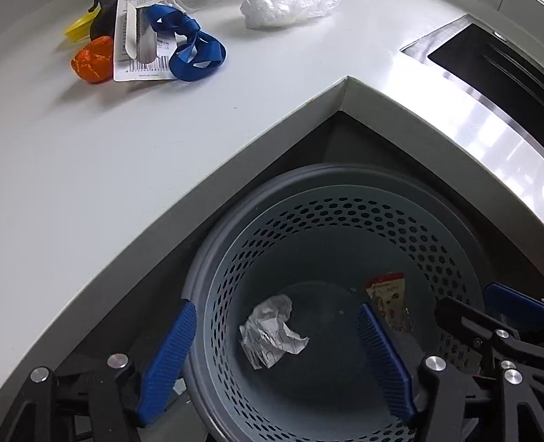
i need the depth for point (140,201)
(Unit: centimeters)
14.1

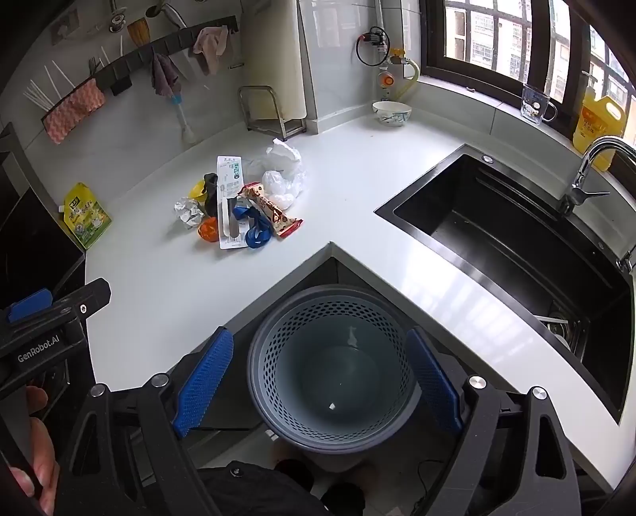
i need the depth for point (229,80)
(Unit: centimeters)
55.1

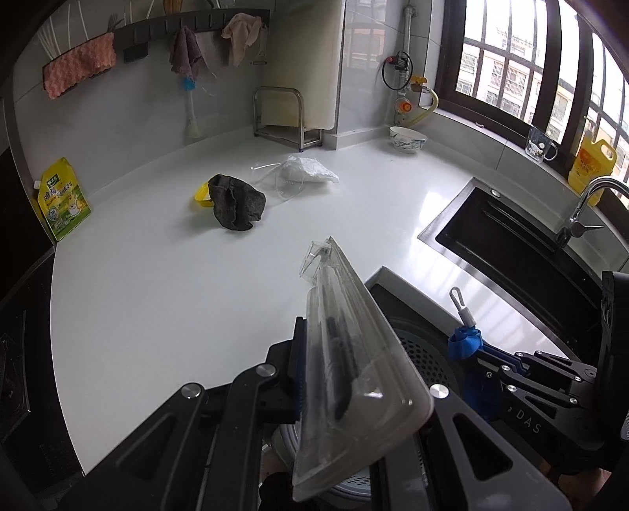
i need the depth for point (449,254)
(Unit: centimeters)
34.2

